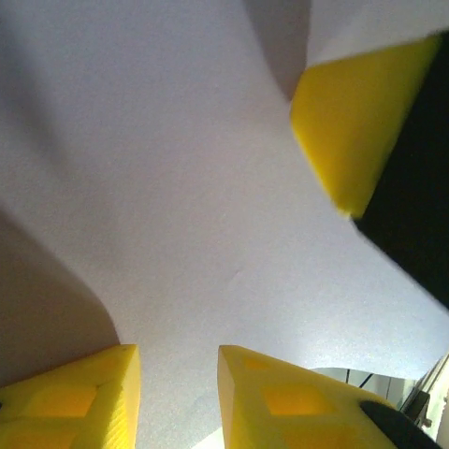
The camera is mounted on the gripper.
| the sheet near (155, 187) depth along approach from the fingertips | 15 mm |
| lateral and vertical TCP move to the sheet near (155, 187) | left: 5 mm; up: 41 mm |
